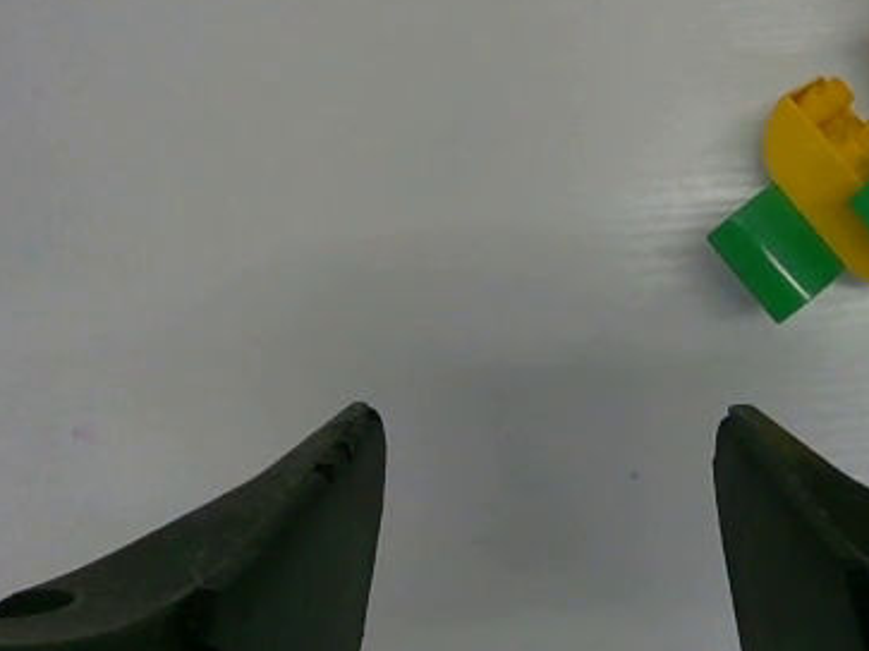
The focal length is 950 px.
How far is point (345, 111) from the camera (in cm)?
31.8
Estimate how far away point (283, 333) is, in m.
0.323
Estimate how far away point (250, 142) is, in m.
0.324
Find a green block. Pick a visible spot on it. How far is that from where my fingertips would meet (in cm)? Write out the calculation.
Where the fingertips would meet: pixel (547, 427), depth ≈ 14.9 cm
Green block: pixel (774, 250), depth ≈ 25.8 cm
Forward = object depth - fingertip depth = 25.8 - 14.9 = 10.9 cm
Right of the fingertips ≈ 6.1 cm
Down from the fingertips ≈ -3.1 cm
Straight-line distance = √(forward² + right² + down²) = √(10.9² + 6.1² + (-3.1)²) = 12.9 cm
